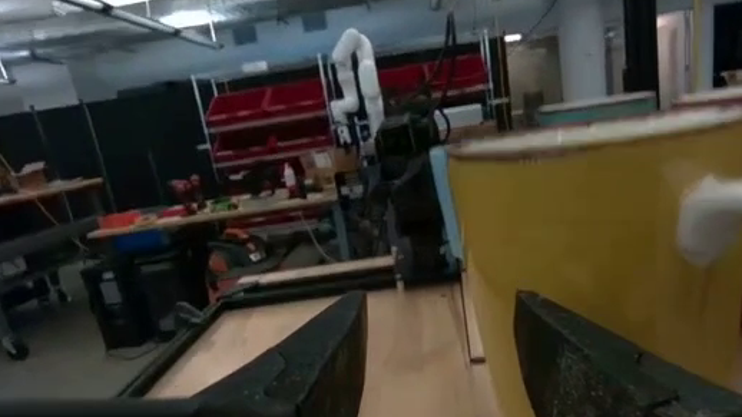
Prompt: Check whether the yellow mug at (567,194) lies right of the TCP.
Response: Yes

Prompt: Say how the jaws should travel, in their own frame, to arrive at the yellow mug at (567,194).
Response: 2.9 cm right, then 2.6 cm up, then 1.4 cm forward

